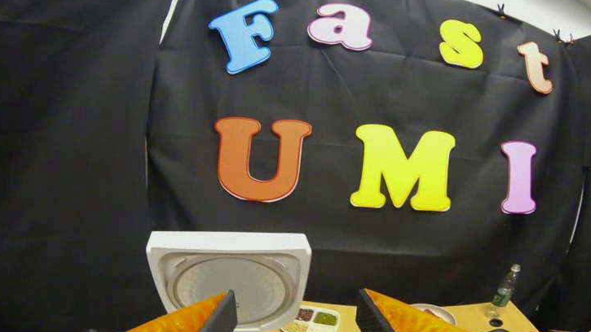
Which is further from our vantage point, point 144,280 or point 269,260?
point 144,280

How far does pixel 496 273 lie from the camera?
0.646m

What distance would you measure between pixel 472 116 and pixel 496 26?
0.479 m

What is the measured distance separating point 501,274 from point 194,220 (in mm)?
1144

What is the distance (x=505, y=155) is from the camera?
2.149 feet

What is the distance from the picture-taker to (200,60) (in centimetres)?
83.9

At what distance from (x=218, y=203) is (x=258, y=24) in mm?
733

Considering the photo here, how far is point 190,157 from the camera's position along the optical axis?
2.768 ft

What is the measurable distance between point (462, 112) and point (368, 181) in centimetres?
42.7

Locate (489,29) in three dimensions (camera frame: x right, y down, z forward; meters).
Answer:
(0.724, -0.614, 0.647)

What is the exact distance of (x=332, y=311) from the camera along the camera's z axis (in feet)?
2.103

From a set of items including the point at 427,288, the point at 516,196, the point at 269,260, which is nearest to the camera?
the point at 269,260

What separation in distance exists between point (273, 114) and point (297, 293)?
62.8cm

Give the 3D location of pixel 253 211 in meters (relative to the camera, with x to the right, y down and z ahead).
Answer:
(-0.138, 0.172, 0.840)

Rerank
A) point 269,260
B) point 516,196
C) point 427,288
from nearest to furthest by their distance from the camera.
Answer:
point 269,260
point 516,196
point 427,288

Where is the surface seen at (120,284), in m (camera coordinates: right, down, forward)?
(-0.609, 0.444, 0.650)

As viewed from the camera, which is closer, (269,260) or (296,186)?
(269,260)

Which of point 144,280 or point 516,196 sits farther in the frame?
point 144,280

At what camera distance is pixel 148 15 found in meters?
0.682

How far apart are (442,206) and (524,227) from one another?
1.145 feet

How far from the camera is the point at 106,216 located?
25.36 inches

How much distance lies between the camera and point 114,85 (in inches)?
25.25

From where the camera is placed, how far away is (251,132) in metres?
0.836
